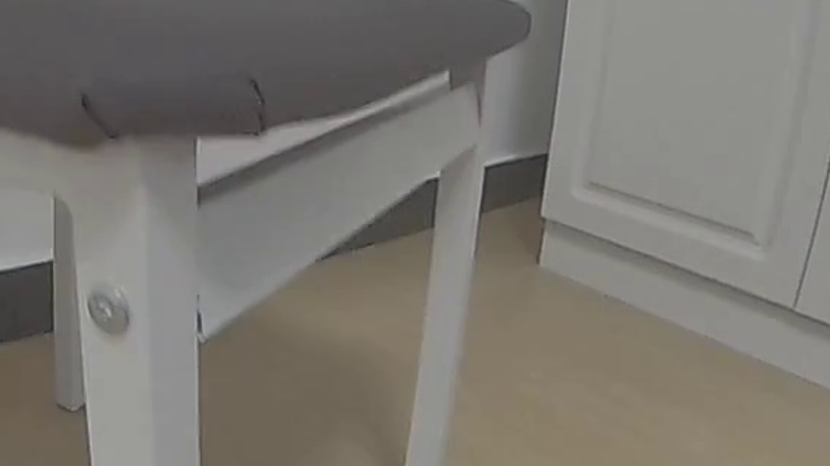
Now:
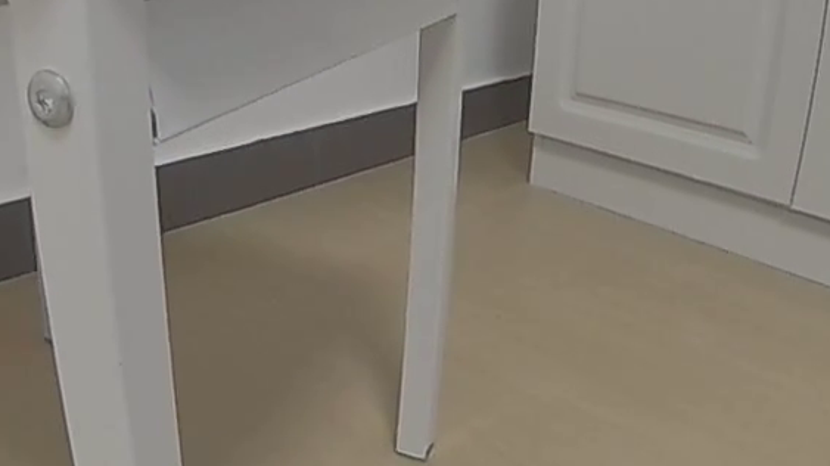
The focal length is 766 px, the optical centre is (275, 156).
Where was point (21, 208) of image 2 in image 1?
[39, 279]
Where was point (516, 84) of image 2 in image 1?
[531, 164]
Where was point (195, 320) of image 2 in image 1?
[205, 395]
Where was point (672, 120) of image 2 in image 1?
[684, 216]
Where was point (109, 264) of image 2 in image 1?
[152, 444]
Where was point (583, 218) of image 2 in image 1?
[590, 307]
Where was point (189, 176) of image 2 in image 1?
hidden
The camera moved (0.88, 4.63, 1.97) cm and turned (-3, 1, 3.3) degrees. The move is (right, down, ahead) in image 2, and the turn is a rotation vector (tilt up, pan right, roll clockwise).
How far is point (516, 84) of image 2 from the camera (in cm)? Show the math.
Same point in image 1: (531, 164)
Lens distortion: small
Corrected for the turn = (531, 164) rotated by (3, -1, -3.3) degrees = (515, 110)
Disparity in y = 110 - 84 = 26 px
Pixels from centre = 110 - 156 = -46 px
Depth = (focal length * move down - pixels from centre * move ahead) / disparity = (766 * 4.63 - (-46) * 1.97) / 26 = (3546.58 - (-90.62)) / 26 = 3637.2 / 26 = 139.9 cm
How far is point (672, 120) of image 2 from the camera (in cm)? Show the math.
Same point in image 1: (684, 216)
Lens distortion: too large to triangulate
Estimated depth ~ 91.8 cm
